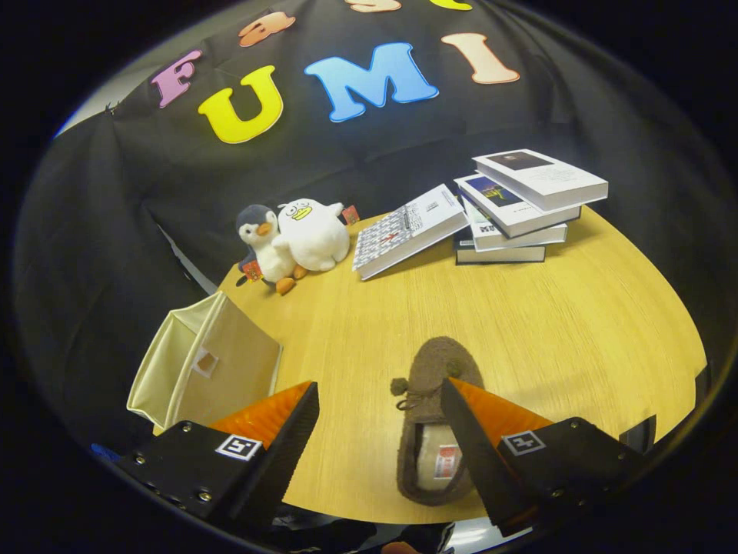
Prompt: How much distance separates the camera from the table at pixel (571, 331)?
Response: 0.261 metres.

Prompt: Determine whether the spot at pixel (221, 159) is located at a distance greater than 0.5 metres from the camera. (Y/N)
Response: Y.

Prompt: Estimate the distance between the camera and the shoe at pixel (436, 416).
Response: 0.193 metres.

Prompt: How far are the table at pixel (571, 331) and the spot at pixel (561, 396) from each other?
Response: 0.110 metres.

Prompt: Along the viewing direction, how far away is the spot at pixel (556, 138)?
Response: 0.540 metres.

Prompt: Tell which is farther away: the spot at pixel (432, 343) or the spot at pixel (557, 278).
Response: The spot at pixel (557, 278).

